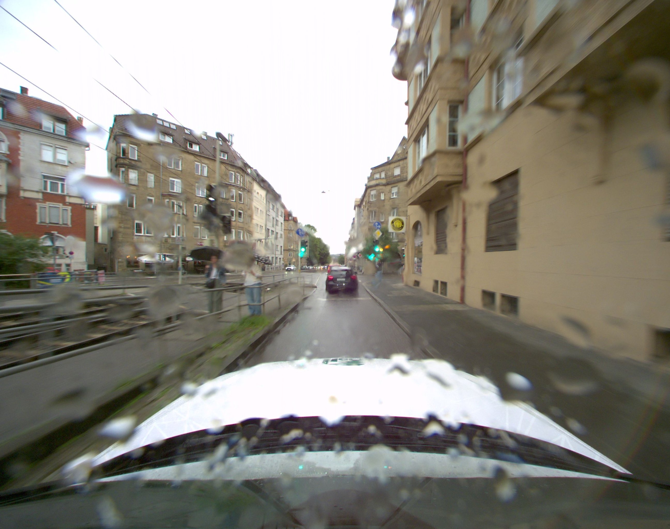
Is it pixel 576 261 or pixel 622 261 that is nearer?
pixel 622 261

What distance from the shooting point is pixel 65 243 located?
29.8 m

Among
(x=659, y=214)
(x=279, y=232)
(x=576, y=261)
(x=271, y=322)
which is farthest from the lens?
(x=279, y=232)

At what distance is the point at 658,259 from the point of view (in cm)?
336

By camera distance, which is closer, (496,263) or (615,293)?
(615,293)

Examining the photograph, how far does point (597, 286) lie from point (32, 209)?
1799 inches

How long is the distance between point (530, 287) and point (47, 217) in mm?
44646

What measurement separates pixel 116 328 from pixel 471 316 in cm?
932

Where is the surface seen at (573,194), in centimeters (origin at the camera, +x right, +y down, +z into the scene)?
(433, -125, 465)

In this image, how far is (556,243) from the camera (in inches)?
196

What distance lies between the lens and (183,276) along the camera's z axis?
1384 inches

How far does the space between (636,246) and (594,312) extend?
1.23 metres

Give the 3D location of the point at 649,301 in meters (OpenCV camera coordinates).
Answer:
(4.27, 0.52, 3.46)

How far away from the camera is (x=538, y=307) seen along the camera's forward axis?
5416 mm

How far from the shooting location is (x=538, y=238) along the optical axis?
544cm

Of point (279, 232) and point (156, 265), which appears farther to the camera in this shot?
point (279, 232)

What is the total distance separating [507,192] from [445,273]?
14.3 ft

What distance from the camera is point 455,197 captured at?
366 inches

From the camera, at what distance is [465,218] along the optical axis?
28.5 ft

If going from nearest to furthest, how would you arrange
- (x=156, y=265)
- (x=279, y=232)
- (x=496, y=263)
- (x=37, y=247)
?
(x=496, y=263)
(x=37, y=247)
(x=156, y=265)
(x=279, y=232)

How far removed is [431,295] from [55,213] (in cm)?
4207

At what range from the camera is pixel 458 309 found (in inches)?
301

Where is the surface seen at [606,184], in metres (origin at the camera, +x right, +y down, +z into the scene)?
(4.31, -1.26, 4.05)
